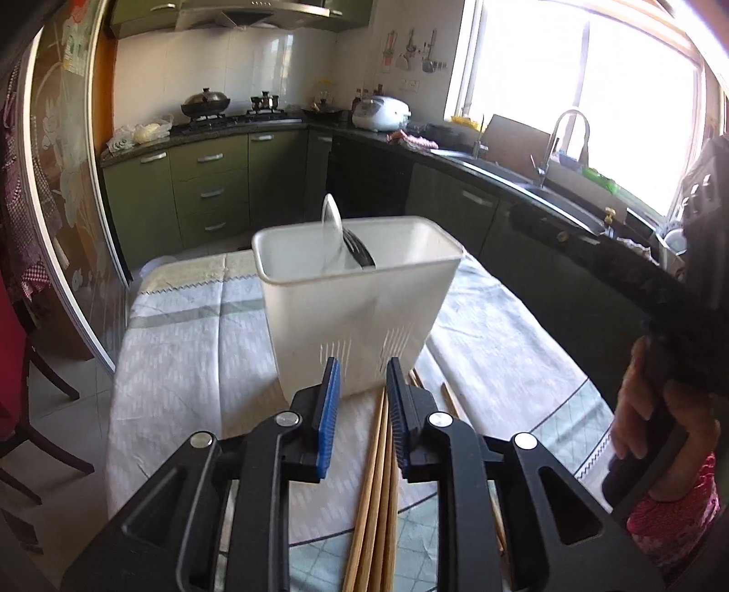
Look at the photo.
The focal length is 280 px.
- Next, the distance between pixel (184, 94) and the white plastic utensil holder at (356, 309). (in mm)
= 2096
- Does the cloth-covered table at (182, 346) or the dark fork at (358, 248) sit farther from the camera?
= cloth-covered table
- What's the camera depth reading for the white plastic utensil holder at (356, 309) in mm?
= 181
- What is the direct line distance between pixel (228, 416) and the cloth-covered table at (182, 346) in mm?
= 112
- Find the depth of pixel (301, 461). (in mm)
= 67
